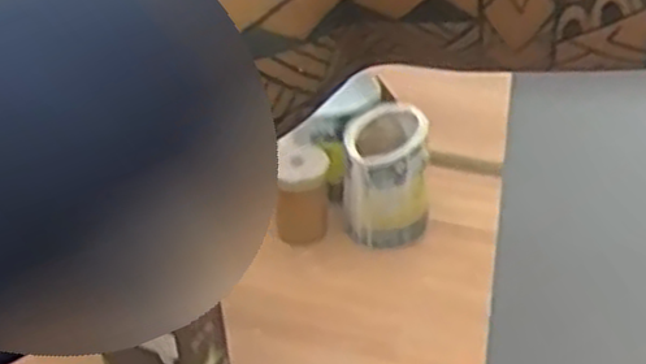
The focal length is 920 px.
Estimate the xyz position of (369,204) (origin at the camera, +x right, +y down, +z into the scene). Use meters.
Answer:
(0.080, 0.039, 1.563)

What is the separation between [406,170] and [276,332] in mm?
346

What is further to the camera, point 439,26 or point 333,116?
point 333,116

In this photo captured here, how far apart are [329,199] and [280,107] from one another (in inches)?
57.38

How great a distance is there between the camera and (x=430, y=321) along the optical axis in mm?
1551

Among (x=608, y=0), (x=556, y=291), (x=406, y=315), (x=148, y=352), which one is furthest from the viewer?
(x=406, y=315)

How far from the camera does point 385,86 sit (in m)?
1.701

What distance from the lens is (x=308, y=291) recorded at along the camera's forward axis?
1556mm

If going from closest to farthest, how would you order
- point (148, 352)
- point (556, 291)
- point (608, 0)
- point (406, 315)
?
point (608, 0)
point (556, 291)
point (148, 352)
point (406, 315)

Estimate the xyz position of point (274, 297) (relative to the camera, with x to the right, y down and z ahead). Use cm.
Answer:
(-8.0, 19.2, 153.8)

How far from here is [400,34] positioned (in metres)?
0.284

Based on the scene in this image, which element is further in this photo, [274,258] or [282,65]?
[274,258]

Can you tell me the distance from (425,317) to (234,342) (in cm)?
32.7

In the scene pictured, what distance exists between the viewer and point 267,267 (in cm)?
155.3

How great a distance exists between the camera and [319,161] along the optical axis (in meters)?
1.592

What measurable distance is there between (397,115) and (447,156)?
0.186m

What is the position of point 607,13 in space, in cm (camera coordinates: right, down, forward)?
(8.3, -4.9, 26.4)

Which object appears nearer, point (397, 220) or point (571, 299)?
point (571, 299)

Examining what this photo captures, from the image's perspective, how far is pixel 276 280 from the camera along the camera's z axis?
5.090 ft

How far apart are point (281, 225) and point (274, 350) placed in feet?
0.764

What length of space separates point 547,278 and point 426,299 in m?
1.133

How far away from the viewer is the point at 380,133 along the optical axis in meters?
1.633

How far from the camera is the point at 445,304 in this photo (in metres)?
1.569
